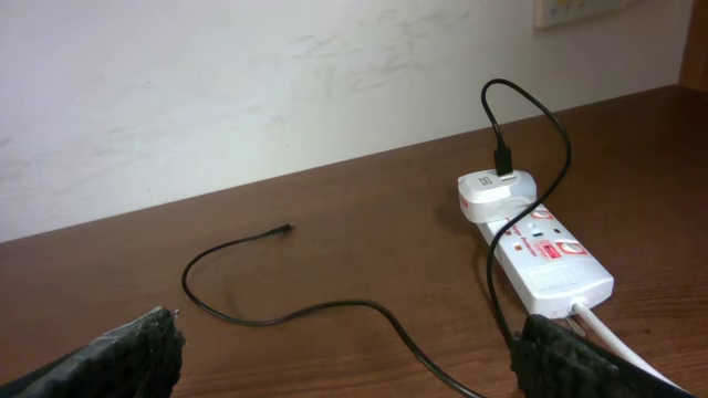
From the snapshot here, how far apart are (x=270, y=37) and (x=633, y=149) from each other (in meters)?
0.515

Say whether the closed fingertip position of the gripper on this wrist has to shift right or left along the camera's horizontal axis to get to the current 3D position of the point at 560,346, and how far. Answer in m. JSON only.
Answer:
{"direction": "right", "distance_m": 0.046}

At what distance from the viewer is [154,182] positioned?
63.3 centimetres

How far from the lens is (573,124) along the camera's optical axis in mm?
549

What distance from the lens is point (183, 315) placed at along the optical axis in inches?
14.84

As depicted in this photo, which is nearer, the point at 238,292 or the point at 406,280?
the point at 406,280

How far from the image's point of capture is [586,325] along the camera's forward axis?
0.854ft

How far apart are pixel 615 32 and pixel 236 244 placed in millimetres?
650

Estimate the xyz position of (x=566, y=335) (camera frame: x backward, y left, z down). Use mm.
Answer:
(-77, -47, 30)

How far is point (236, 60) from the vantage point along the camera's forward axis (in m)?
0.542

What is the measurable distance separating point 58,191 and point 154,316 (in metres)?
0.724

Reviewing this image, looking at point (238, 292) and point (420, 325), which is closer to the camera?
point (420, 325)

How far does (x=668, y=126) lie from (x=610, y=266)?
316 mm

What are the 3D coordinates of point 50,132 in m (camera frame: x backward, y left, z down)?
(-0.581, 0.491, -0.108)

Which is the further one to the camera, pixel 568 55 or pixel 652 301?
pixel 568 55

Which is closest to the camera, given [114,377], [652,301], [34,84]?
[114,377]

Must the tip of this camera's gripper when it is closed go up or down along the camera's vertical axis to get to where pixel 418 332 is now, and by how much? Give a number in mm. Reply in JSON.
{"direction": "down", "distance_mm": 75}

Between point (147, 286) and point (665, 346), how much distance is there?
0.503 metres

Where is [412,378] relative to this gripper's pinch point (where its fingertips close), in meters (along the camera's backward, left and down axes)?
(-0.165, -0.045, 0.097)

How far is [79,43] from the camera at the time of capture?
1.709 feet

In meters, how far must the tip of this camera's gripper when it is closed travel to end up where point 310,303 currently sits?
0.266

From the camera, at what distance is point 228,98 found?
0.568m

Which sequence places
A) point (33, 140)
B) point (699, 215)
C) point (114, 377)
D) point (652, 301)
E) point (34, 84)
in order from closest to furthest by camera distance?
point (114, 377) < point (652, 301) < point (699, 215) < point (34, 84) < point (33, 140)

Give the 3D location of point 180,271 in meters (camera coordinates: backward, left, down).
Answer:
(-0.451, 0.214, 0.093)

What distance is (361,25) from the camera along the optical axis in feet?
1.732

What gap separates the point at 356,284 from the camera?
0.357 metres

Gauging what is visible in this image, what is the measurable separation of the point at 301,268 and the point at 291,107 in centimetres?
29.0
